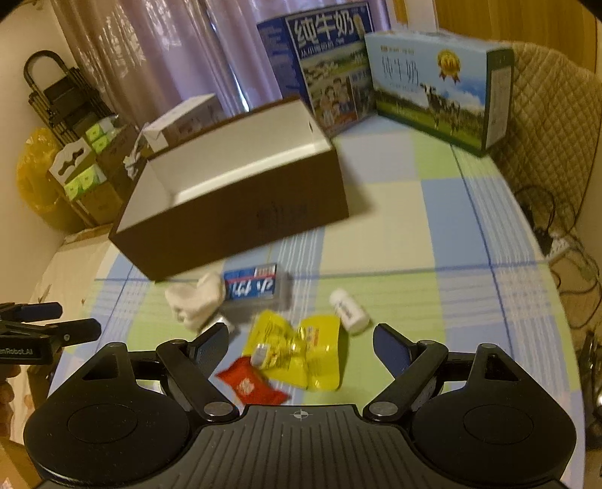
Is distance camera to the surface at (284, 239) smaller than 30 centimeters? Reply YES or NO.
NO

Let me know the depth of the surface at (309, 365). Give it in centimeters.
27.1 centimeters

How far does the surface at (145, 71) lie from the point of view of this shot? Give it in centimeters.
122.2 centimeters

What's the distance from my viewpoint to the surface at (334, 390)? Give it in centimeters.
25.9 centimeters

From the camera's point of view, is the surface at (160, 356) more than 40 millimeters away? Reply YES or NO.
YES

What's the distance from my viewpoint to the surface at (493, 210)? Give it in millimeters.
336 millimeters

